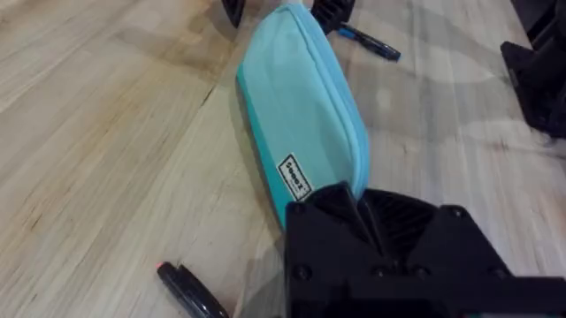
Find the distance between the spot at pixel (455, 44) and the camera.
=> That's 506 mm.
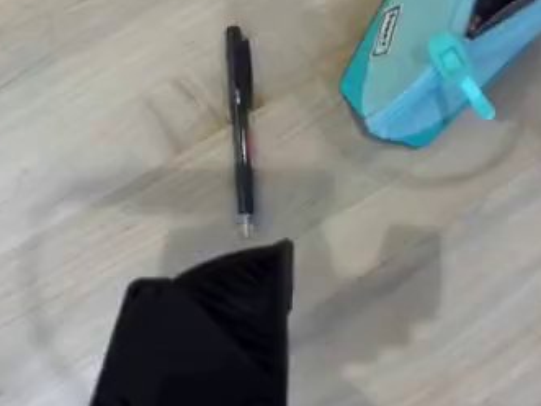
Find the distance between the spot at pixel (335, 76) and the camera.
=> That's 422 mm.
